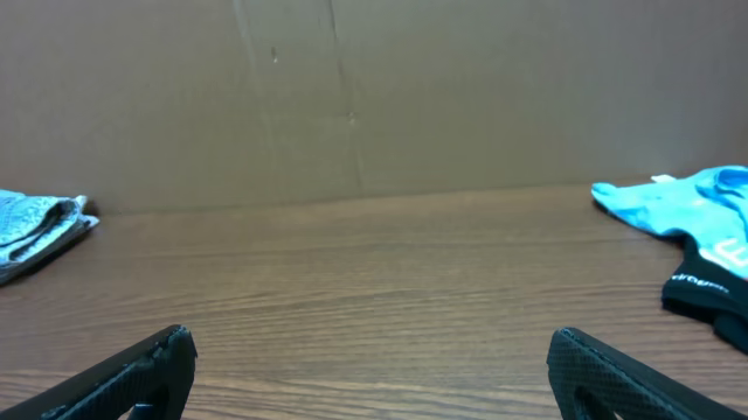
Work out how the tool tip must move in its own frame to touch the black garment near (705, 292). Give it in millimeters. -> 284 to the right, 127 down, 192 forward
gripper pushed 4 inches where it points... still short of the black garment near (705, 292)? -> Yes.
